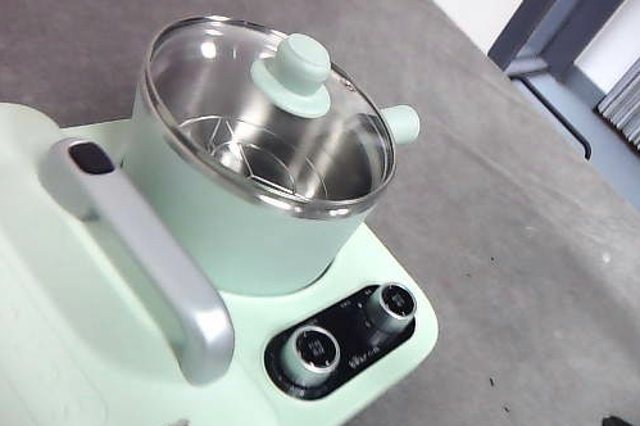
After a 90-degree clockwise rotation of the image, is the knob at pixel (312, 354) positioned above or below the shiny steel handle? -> below
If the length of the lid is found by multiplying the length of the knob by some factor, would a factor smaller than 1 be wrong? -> yes
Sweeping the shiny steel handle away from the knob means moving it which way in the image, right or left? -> left
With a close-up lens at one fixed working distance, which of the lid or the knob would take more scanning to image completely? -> the lid
